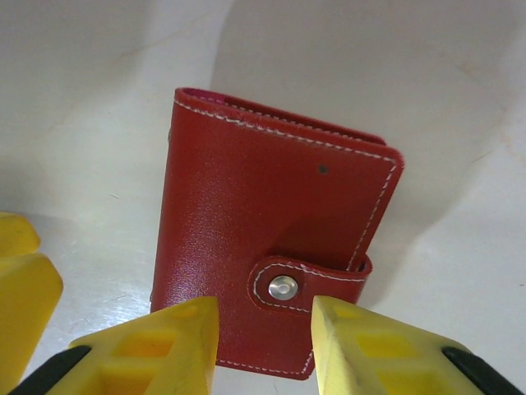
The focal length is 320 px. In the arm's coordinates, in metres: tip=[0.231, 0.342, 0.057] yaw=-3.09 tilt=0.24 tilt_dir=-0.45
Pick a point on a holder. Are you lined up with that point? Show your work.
Holder: at (263, 206)
Going straight down, the gripper lands at: (275, 284)
Offset right in the picture ≈ -0.005 m
Offset up in the picture ≈ 0.026 m
Picture right, in the arm's axes = (cos(yaw), sin(yaw)) = (cos(-3.09), sin(-3.09)) = (-0.999, -0.052)
Picture up, in the arm's axes = (-sin(yaw), cos(yaw)) = (0.052, -0.999)
Move = offset right × picture right + offset up × picture up = -0.005 × (-0.999, -0.052) + 0.026 × (0.052, -0.999) = (0.006, -0.026) m
New position = tip + move = (0.231, 0.342) + (0.006, -0.026) = (0.237, 0.316) m
Length of the move = √(0.006² + (-0.026)²) = 0.027 m
Lined up (within 0.02 m)? 0.027 ≥ 0.02, so no
